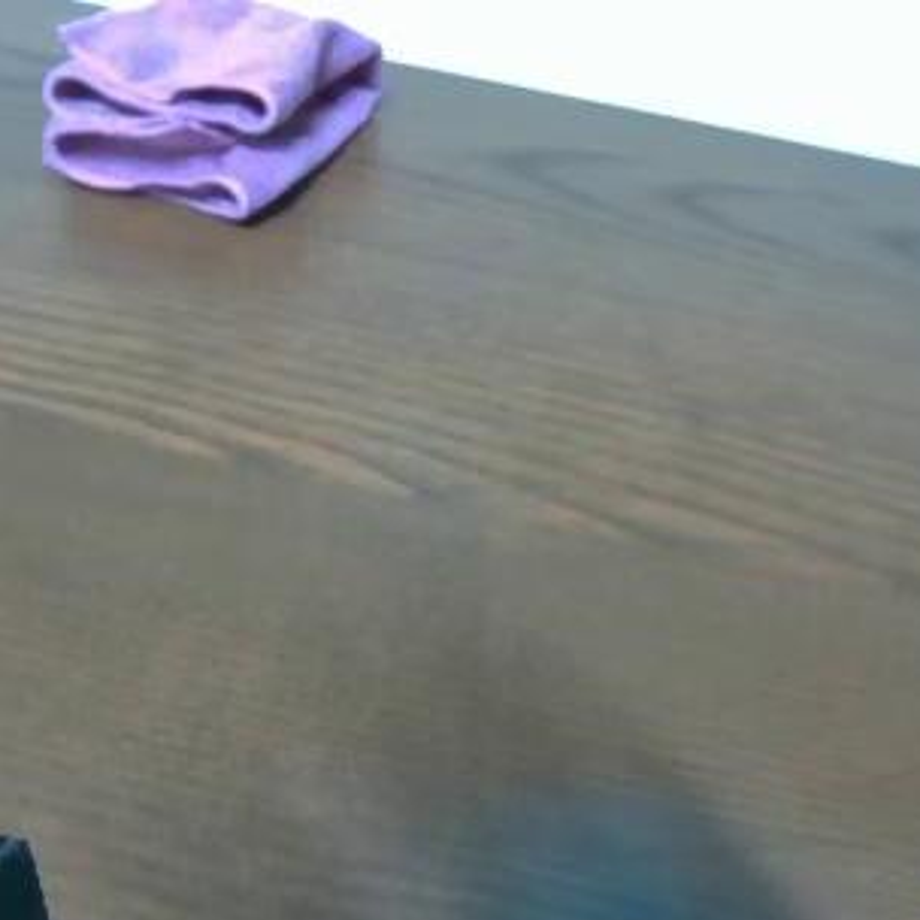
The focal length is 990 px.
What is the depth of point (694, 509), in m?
0.34
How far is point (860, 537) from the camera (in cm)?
34.0
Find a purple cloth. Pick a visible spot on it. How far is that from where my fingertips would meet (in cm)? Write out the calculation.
Where the fingertips would meet: pixel (477, 893), depth ≈ 9.5 cm
Purple cloth: pixel (213, 92), depth ≈ 40.3 cm
Ahead = object depth - fingertip depth = 40.3 - 9.5 = 30.8 cm
Right of the fingertips ≈ -11.2 cm
Down from the fingertips ≈ -22.1 cm
Distance = sqrt(ahead^2 + right^2 + down^2) = sqrt(30.8^2 + (-11.2)^2 + (-22.1)^2) = 39.5 cm
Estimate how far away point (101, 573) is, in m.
0.28
